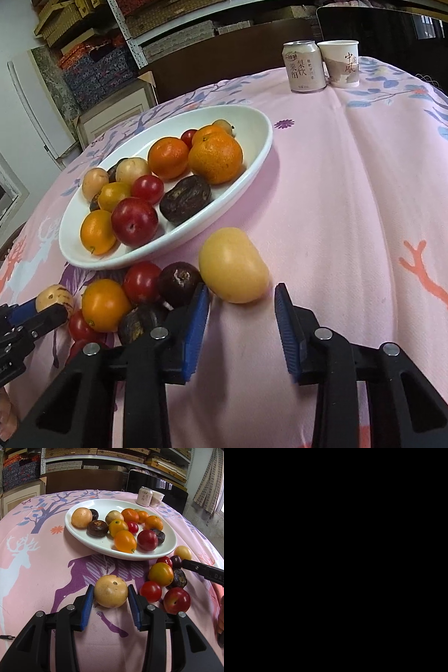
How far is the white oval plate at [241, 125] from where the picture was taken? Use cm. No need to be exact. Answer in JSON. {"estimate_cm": 25}
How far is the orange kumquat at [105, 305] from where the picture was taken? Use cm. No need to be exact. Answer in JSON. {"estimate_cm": 13}
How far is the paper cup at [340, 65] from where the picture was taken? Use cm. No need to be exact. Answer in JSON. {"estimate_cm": 28}
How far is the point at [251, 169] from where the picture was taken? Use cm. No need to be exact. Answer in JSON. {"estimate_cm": 15}
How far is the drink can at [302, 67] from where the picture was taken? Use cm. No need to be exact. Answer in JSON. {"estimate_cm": 29}
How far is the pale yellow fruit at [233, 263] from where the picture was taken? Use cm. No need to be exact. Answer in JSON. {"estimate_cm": 11}
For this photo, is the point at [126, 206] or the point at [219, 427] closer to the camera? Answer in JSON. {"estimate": "point at [219, 427]"}
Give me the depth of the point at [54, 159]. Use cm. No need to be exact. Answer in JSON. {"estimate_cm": 114}
